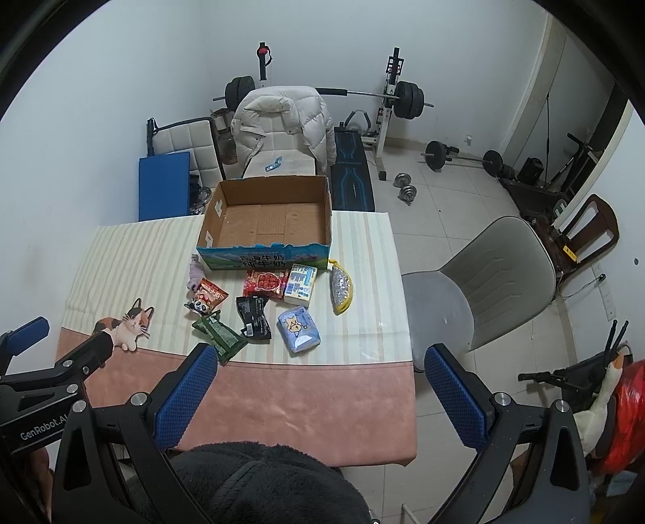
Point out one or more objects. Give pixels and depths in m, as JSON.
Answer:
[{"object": "light blue pack", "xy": [298, 328], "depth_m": 0.618}]

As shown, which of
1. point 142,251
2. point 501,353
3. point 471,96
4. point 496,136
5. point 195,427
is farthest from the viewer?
point 496,136

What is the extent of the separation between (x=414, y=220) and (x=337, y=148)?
2.742ft

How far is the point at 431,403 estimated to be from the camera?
3.726 ft

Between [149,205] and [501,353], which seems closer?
[149,205]

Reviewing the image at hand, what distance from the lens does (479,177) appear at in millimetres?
2122

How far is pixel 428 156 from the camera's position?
6.763ft

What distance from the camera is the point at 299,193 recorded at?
0.785 m

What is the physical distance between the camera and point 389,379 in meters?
0.591

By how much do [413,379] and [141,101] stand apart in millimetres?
1678

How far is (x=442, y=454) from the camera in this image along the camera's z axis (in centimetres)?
99.3

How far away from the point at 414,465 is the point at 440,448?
0.178 metres

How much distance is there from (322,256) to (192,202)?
3.205 feet

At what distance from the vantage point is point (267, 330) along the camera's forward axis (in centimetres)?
61.8

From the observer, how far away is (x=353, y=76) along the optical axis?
5.195 feet

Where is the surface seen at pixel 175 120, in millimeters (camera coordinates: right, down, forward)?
(-943, -981, 1173)

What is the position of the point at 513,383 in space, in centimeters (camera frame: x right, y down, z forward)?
(127.4, 73.8, 116.3)

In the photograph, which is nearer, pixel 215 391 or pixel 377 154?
pixel 215 391
